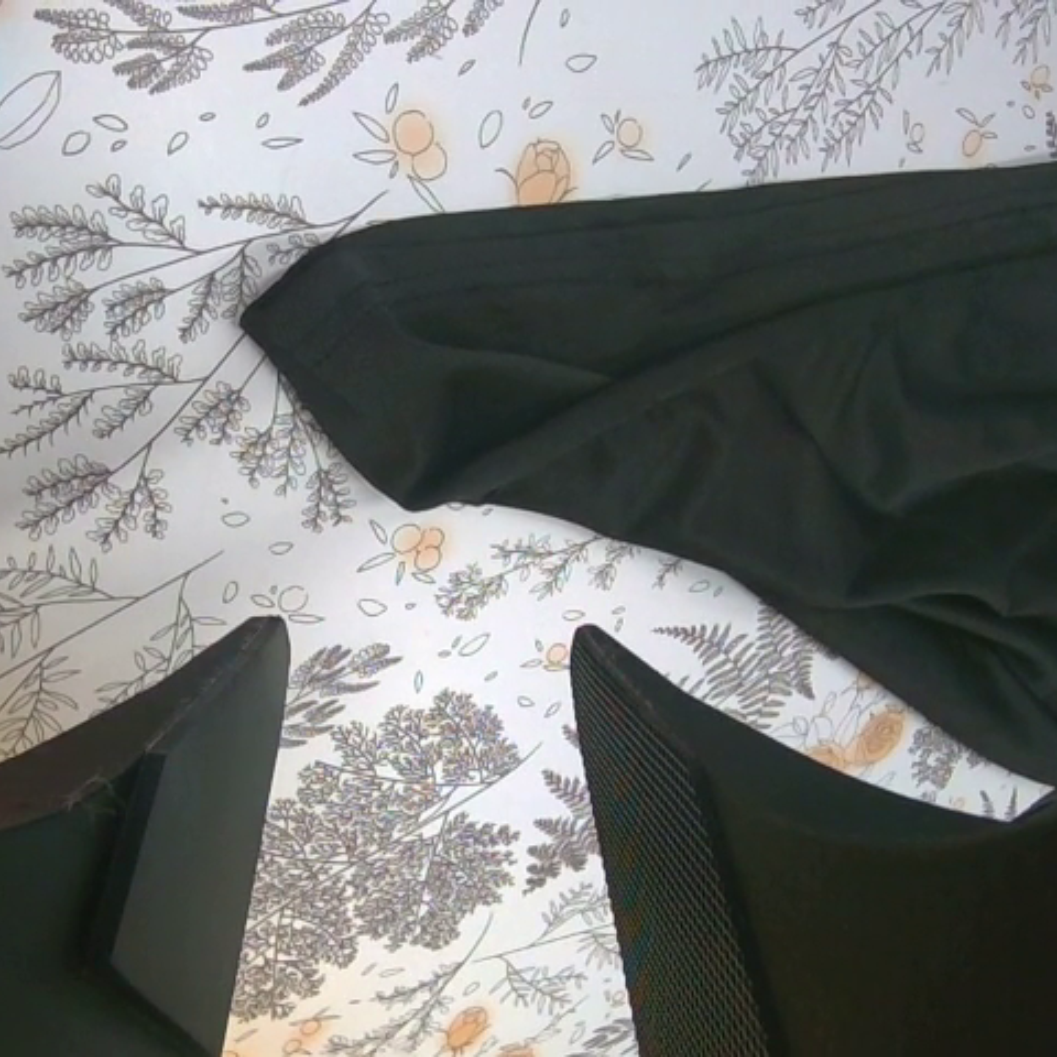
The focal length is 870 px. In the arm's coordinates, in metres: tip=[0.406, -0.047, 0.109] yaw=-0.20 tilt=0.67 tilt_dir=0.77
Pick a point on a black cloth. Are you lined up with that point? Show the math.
Black cloth: at (859, 395)
Going straight down, the gripper lands at: (280, 497)
Gap right in the picture ≈ 0.205 m
Gap up in the picture ≈ 0.014 m
Picture right, in the arm's axes = (cos(yaw), sin(yaw)) = (cos(-0.20), sin(-0.20)) = (0.980, -0.199)
Picture up, in the arm's axes = (-sin(yaw), cos(yaw)) = (0.199, 0.980)
Move = gap right × picture right + gap up × picture up = 0.205 × (0.980, -0.199) + 0.014 × (0.199, 0.980) = (0.204, -0.027) m
New position = tip + move = (0.406, -0.047) + (0.204, -0.027) = (0.610, -0.074) m
Length of the move = √(0.204² + (-0.027)²) = 0.206 m
Lined up (within 0.02 m)? 0.206 ≥ 0.02, so no
